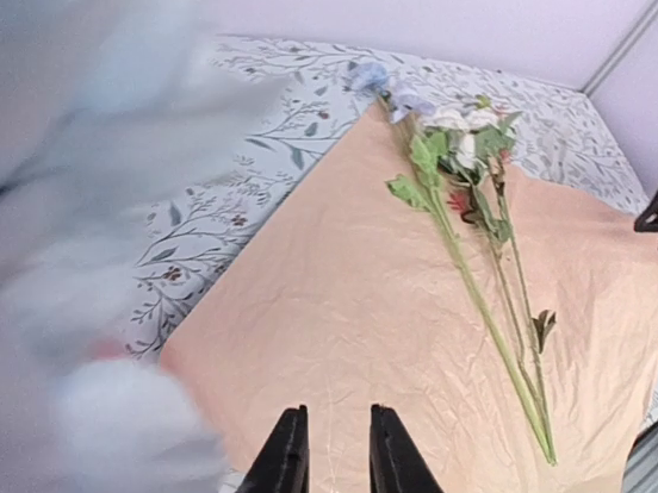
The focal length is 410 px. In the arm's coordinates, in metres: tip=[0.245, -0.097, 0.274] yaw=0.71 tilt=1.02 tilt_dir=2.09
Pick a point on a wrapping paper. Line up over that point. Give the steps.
Wrapping paper: pixel (343, 312)
Going straight down, the gripper lands at: (252, 433)
Gap right in the picture: about 0.082 m
Gap up in the picture: about 0.119 m
Picture right, in the arm's axes = (cos(yaw), sin(yaw)) = (cos(0.71), sin(0.71)) = (0.758, 0.652)
Picture up, in the arm's axes = (-sin(yaw), cos(yaw)) = (-0.652, 0.758)
Move = gap right * picture right + gap up * picture up = 0.082 * (0.758, 0.652) + 0.119 * (-0.652, 0.758) = (-0.015, 0.144) m
Target = tip + move = (0.245, -0.097) + (-0.015, 0.144) = (0.230, 0.047) m
Distance to move = sqrt((-0.015)^2 + 0.144^2) = 0.145 m
Lined up before moving (within 0.02 m)? 0.145 >= 0.02, so no
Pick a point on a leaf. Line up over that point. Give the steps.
Leaf: pixel (402, 187)
Going straight down, the gripper lands at: (252, 433)
Gap right in the picture: about 0.159 m
Gap up in the picture: about 0.286 m
Picture right, in the arm's axes = (cos(yaw), sin(yaw)) = (cos(0.71), sin(0.71)) = (0.758, 0.652)
Picture up, in the arm's axes = (-sin(yaw), cos(yaw)) = (-0.652, 0.758)
Move = gap right * picture right + gap up * picture up = 0.159 * (0.758, 0.652) + 0.286 * (-0.652, 0.758) = (-0.066, 0.320) m
Target = tip + move = (0.245, -0.097) + (-0.066, 0.320) = (0.179, 0.223) m
Distance to move = sqrt((-0.066)^2 + 0.320^2) = 0.327 m
Lined up before moving (within 0.02 m)? 0.327 >= 0.02, so no
